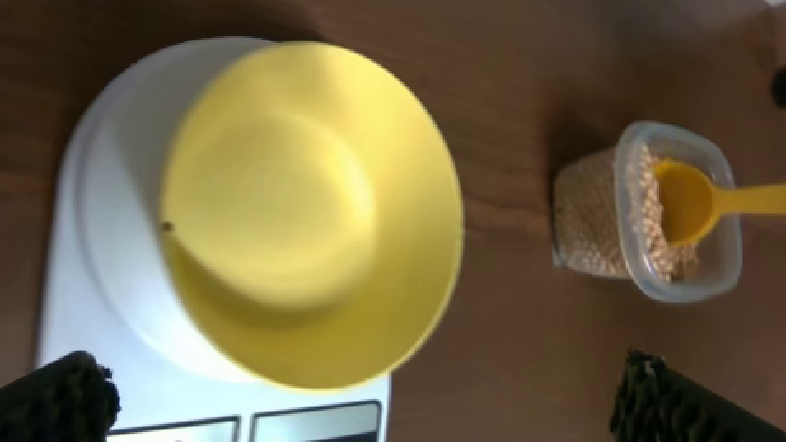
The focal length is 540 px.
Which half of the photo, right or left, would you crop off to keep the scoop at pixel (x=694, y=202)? left
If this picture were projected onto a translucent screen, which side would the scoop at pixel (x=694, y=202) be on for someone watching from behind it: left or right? left
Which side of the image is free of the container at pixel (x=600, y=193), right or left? left
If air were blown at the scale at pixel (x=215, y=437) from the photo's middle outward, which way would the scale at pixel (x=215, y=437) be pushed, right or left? left
